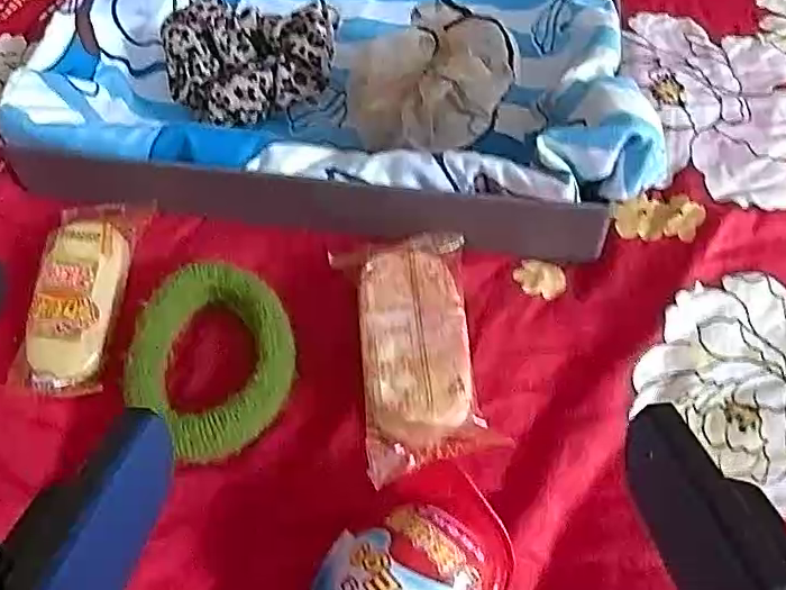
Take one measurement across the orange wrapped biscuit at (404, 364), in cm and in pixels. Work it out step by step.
Physical size ≈ 3.8 cm
Opposite edges: (362, 368), (471, 358)
Apparent size = √((471 - 362)² + (368 - 358)²) = 109 px
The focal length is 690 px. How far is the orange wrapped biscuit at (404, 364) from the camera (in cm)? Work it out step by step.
Distance = focal length · physical size / apparent size = 690 · 3.8 / 109 = 24.1 cm
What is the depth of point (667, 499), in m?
0.095
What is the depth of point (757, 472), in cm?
21.6
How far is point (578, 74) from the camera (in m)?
0.288
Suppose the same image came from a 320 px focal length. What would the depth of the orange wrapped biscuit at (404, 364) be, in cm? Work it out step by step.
Distance = focal length · physical size / apparent size = 320 · 3.8 / 109 = 11.2 cm
